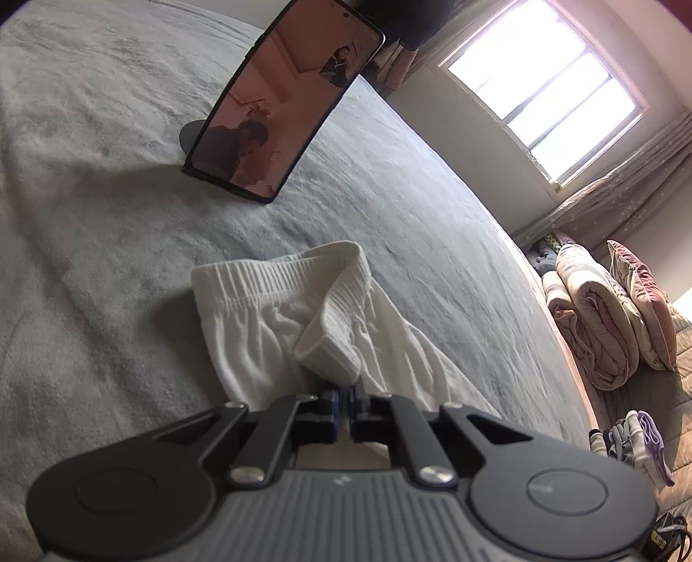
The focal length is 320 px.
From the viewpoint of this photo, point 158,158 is 0.177 meters away.
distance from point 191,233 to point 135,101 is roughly 0.159 meters
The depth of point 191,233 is 0.165 meters.
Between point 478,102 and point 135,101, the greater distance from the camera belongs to point 478,102.
